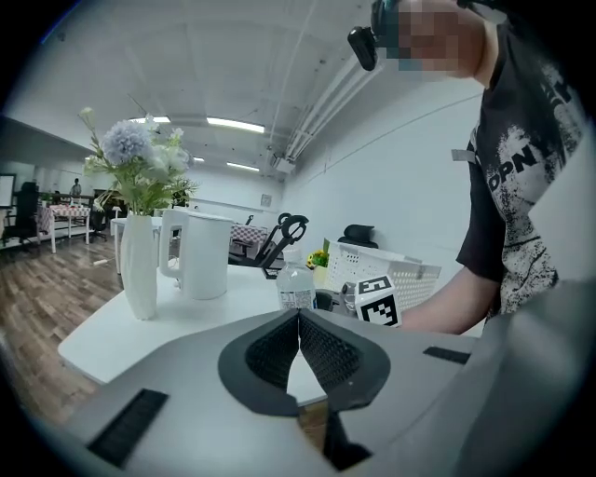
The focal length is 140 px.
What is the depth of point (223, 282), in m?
0.38
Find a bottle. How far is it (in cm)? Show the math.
Location: (294, 280)
Opposite edges: (276, 280), (312, 277)
Size in the image = sqrt((312 - 276)^2 + (280 - 277)^2) = 36 px
Physical size: about 6.2 cm
Distance = focal length * physical size / size in the image = 140 * 6.2 / 36 = 24.1 cm
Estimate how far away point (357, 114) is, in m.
1.61
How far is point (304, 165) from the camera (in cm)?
383.6
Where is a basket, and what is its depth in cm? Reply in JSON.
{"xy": [352, 264], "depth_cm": 35.5}
